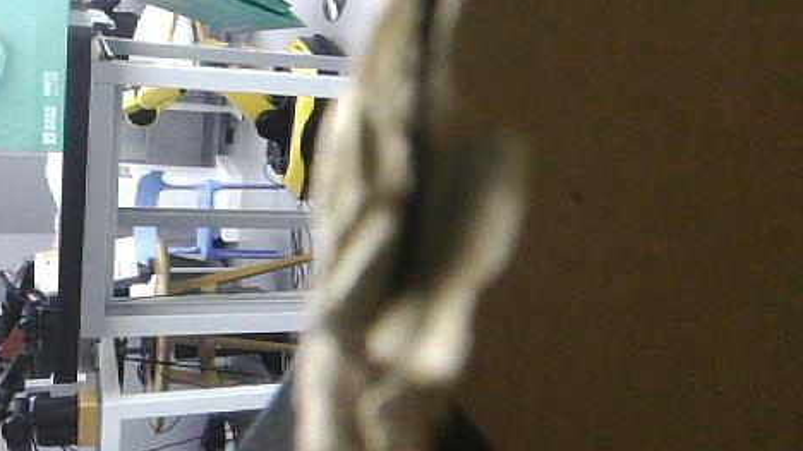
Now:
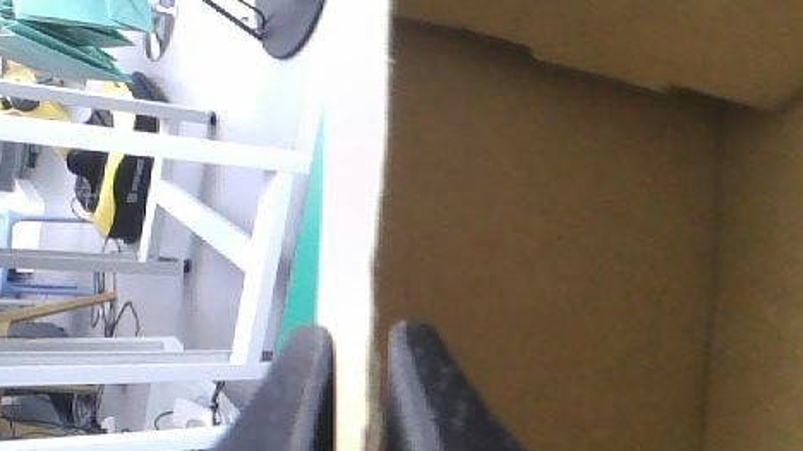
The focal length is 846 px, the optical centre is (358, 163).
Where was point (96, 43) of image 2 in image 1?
out of view
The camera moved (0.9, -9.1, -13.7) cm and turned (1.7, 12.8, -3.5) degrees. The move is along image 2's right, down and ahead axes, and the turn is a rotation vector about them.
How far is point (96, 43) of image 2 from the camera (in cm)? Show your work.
Same point in image 1: out of view, so can't triangulate
Estimated depth ~ 211.5 cm
